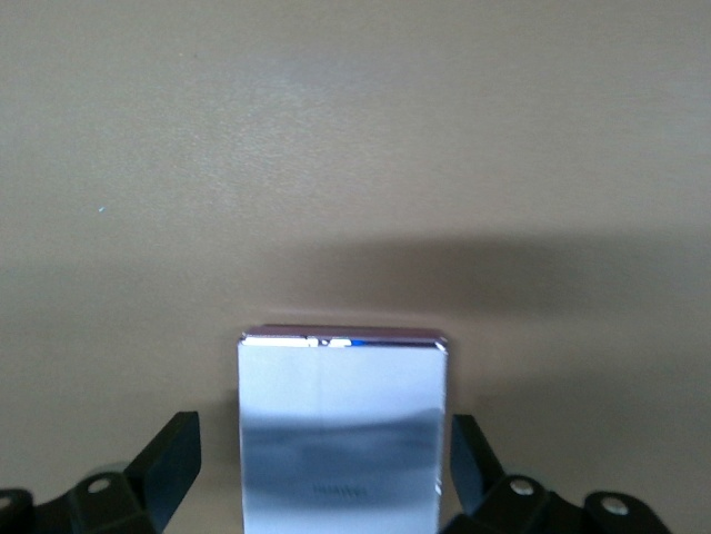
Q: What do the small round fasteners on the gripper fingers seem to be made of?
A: They seem to be made of metal.
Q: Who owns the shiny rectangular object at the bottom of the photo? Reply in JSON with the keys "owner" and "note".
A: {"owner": null, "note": "The photo doesn't show who owns it, so I can't tell."}
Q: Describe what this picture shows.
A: A shiny, silvery rectangular object that looks like a phone lies on a plain beige surface between two black gripper fingers.
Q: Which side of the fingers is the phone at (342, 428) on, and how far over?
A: Right by 0.2 inches
